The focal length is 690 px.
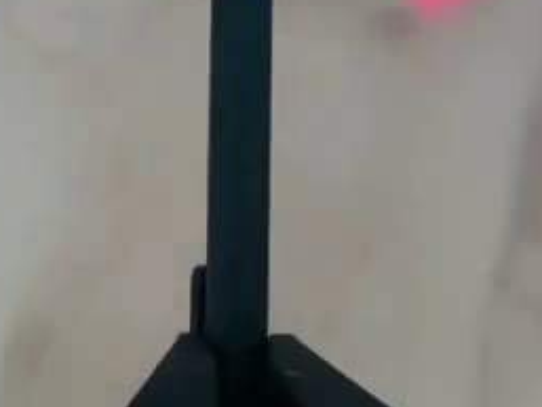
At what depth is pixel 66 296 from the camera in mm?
195

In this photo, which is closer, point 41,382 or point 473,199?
point 41,382

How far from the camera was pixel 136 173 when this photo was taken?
0.689 feet

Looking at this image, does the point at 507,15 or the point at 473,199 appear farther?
the point at 507,15

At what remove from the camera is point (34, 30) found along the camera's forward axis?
211 millimetres

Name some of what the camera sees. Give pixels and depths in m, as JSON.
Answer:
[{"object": "thin dark pen", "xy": [239, 64], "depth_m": 0.100}]

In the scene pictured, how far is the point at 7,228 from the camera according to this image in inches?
7.66

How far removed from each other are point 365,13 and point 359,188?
6.2 cm

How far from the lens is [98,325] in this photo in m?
0.20

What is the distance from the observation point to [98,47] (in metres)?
0.21

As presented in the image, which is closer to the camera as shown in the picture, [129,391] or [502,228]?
[129,391]

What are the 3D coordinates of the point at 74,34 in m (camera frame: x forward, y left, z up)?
(0.214, 0.062, 0.053)

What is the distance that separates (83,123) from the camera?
208 mm

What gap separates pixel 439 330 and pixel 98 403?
0.11 metres

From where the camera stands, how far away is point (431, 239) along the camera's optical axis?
9.22 inches

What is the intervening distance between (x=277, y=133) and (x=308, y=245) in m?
0.04

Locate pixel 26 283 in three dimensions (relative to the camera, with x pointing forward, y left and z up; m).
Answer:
(0.193, 0.072, -0.023)

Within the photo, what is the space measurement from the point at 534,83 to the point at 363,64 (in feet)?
0.21
